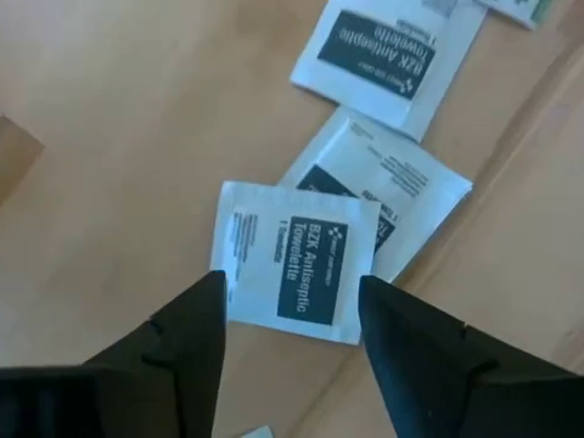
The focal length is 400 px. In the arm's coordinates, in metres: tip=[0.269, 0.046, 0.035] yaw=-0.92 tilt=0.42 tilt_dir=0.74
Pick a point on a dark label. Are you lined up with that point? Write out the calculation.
Dark label: pixel (368, 48)
Where the gripper would land: (293, 281)
Error right in the image ≈ 0.027 m
Error up in the image ≈ 0.084 m
Image right, in the arm's axes = (cos(yaw), sin(yaw)) = (cos(-0.92), sin(-0.92)) = (0.606, -0.796)
Image up, in the arm's axes = (-sin(yaw), cos(yaw)) = (0.796, 0.606)
Move = error right × image right + error up × image up = 0.027 × (0.606, -0.796) + 0.084 × (0.796, 0.606) = (0.083, 0.029) m
Goal = tip + move = (0.269, 0.046) + (0.083, 0.029) = (0.352, 0.075) m
Length of the move = √(0.083² + 0.029²) = 0.088 m
Lined up (within 0.02 m)? 0.088 ≥ 0.02, so no
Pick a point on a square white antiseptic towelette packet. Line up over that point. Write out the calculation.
Square white antiseptic towelette packet: pixel (295, 235)
Where the gripper would land: (293, 281)
Error right in the image ≈ 0.000 m
Error up in the image ≈ 0.016 m
Image right, in the arm's axes = (cos(yaw), sin(yaw)) = (cos(-0.92), sin(-0.92)) = (0.606, -0.796)
Image up, in the arm's axes = (-sin(yaw), cos(yaw)) = (0.796, 0.606)
Move = error right × image right + error up × image up = 0.000 × (0.606, -0.796) + 0.016 × (0.796, 0.606) = (0.013, 0.010) m
Goal = tip + move = (0.269, 0.046) + (0.013, 0.010) = (0.282, 0.056) m
Length of the move = √(0.013² + 0.010²) = 0.016 m
Lined up before moving (within 0.02 m)? 0.016 < 0.02, so yes
